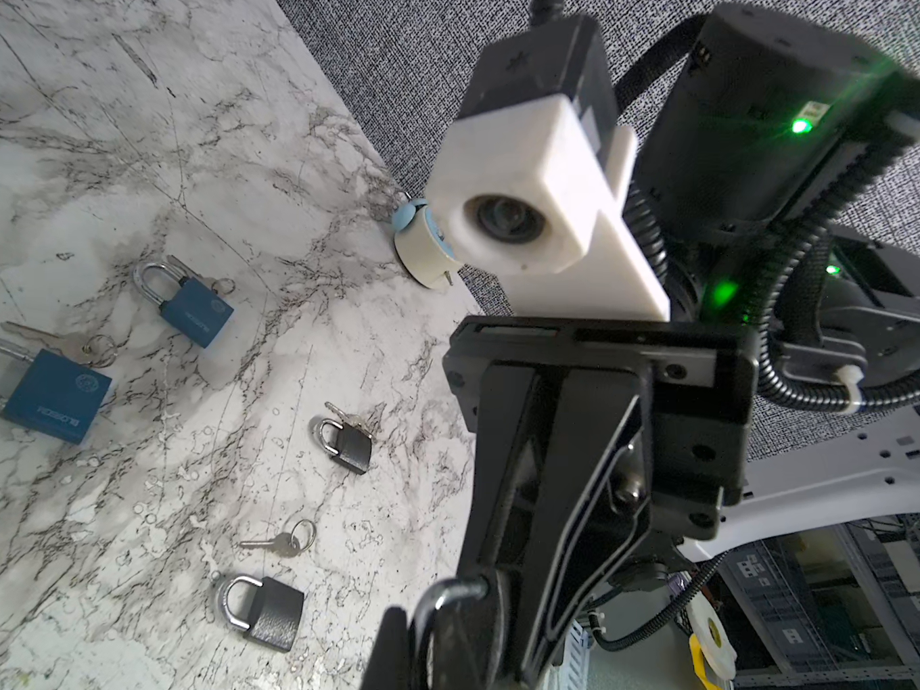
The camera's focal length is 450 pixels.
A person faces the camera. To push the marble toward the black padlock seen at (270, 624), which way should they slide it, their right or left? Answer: left
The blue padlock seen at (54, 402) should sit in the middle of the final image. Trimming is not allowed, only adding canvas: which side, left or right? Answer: left
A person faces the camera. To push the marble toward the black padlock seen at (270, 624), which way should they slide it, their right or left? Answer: left
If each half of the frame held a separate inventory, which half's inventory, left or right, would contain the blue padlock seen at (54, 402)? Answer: left
